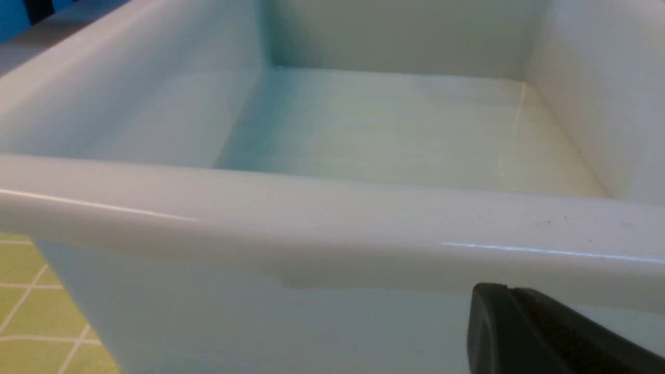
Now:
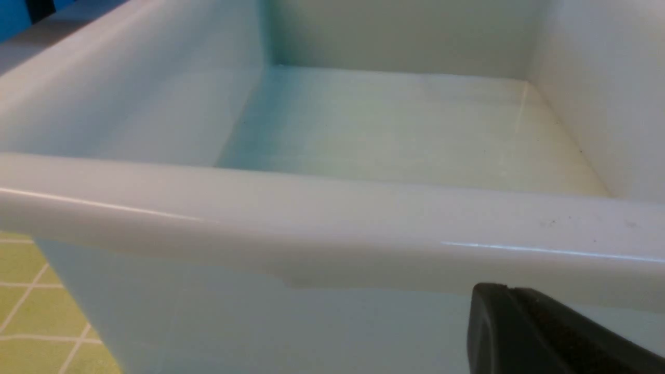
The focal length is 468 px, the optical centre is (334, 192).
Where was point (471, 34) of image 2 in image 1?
[470, 34]
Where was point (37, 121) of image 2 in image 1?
[36, 123]
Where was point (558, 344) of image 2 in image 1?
on the gripper
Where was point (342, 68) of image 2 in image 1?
[340, 69]
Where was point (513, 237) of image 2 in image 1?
[506, 239]
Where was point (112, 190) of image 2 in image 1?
[110, 193]
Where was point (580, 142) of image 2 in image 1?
[577, 143]
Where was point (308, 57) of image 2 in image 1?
[307, 58]
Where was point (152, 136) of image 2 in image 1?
[150, 138]
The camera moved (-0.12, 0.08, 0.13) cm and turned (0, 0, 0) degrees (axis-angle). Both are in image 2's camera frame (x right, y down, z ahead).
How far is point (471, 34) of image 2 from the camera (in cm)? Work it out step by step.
Match in image 1: (470, 34)
Lens distortion: small
With the camera's turn undone = (470, 34) rotated by (0, 0, 0) degrees = (470, 34)
Disparity in x = 470 − 471 = -1 px, too small to triangulate
Estimated depth ≈ 53.2 cm
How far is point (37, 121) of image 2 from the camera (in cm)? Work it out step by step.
Match in image 1: (36, 123)
Lens distortion: small
With the camera's turn undone = (36, 123) rotated by (0, 0, 0) degrees = (36, 123)
Disparity in y = 123 − 121 = 2 px, too small to triangulate
Estimated depth ≈ 18.3 cm
